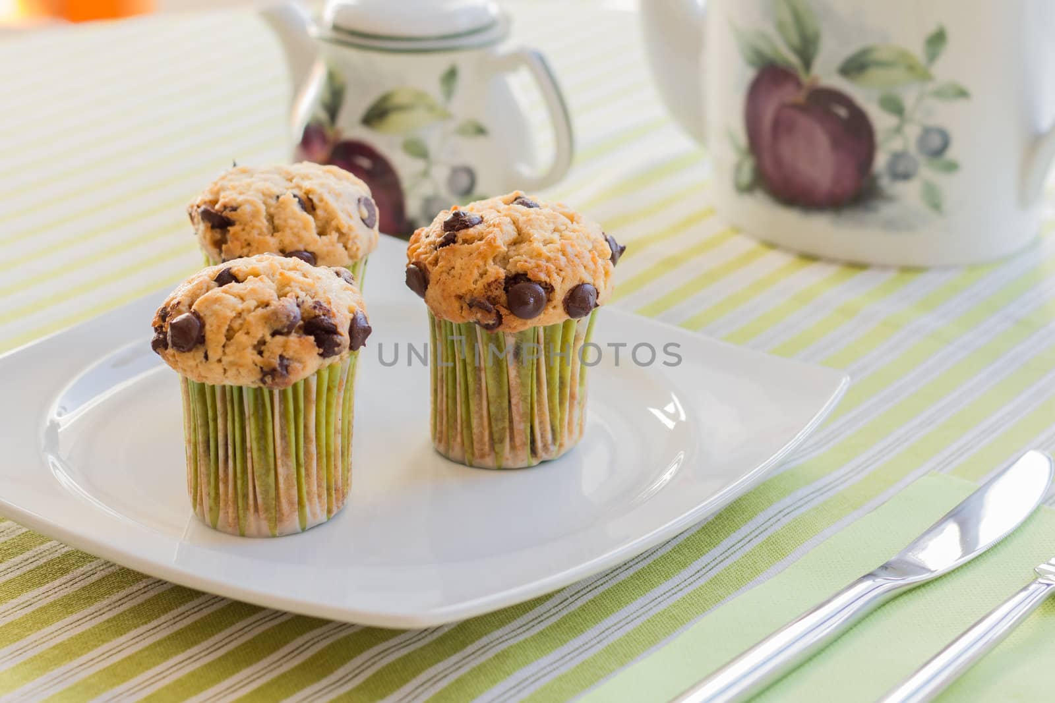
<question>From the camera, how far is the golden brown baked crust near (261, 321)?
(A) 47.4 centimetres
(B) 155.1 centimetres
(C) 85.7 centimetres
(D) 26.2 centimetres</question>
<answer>A</answer>
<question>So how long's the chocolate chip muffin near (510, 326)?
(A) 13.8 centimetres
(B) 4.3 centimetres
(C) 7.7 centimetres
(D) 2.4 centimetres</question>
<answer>C</answer>
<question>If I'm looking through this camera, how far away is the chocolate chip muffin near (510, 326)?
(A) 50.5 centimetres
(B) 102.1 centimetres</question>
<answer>A</answer>
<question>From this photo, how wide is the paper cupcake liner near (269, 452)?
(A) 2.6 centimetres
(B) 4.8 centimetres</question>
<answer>B</answer>
